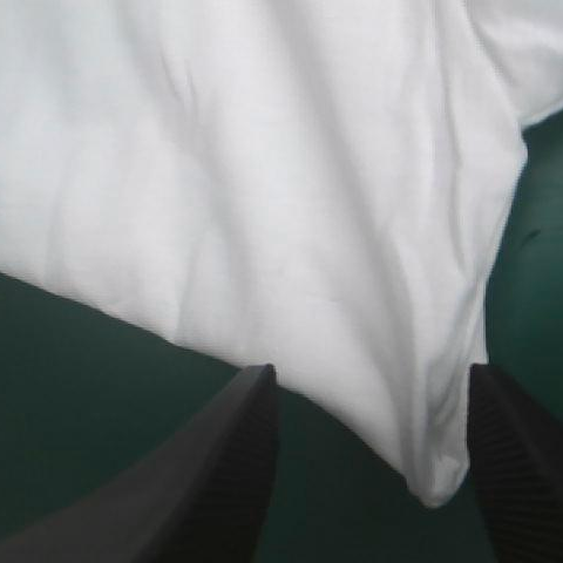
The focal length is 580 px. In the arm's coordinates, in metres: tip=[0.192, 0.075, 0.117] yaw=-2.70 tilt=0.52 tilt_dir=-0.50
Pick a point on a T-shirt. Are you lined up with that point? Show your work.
T-shirt: at (266, 181)
Where the gripper would land: (406, 381)
Offset right in the picture ≈ -0.047 m
Offset up in the picture ≈ 0.057 m
Picture right, in the arm's axes = (cos(yaw), sin(yaw)) = (cos(-2.70), sin(-2.70)) = (-0.904, -0.427)
Picture up, in the arm's axes = (-sin(yaw), cos(yaw)) = (0.427, -0.904)
Move = offset right × picture right + offset up × picture up = -0.047 × (-0.904, -0.427) + 0.057 × (0.427, -0.904) = (0.067, -0.031) m
Target = tip + move = (0.192, 0.075) + (0.067, -0.031) = (0.259, 0.044) m
Distance to move = √(0.067² + (-0.031)²) = 0.074 m
Lined up (within 0.02 m)? 0.074 ≥ 0.02, so no
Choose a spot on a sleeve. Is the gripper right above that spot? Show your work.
Sleeve: at (551, 49)
Where the gripper would land: (406, 381)
Offset right in the picture ≈ 0.037 m
Offset up in the picture ≈ 0.089 m
Picture right, in the arm's axes = (cos(yaw), sin(yaw)) = (cos(-2.70), sin(-2.70)) = (-0.904, -0.427)
Picture up, in the arm's axes = (-sin(yaw), cos(yaw)) = (0.427, -0.904)
Move = offset right × picture right + offset up × picture up = 0.037 × (-0.904, -0.427) + 0.089 × (0.427, -0.904) = (0.005, -0.096) m
Target = tip + move = (0.192, 0.075) + (0.005, -0.096) = (0.197, -0.021) m
Distance to move = √(0.005² + (-0.096)²) = 0.096 m
Lined up (within 0.02 m)? 0.096 ≥ 0.02, so no
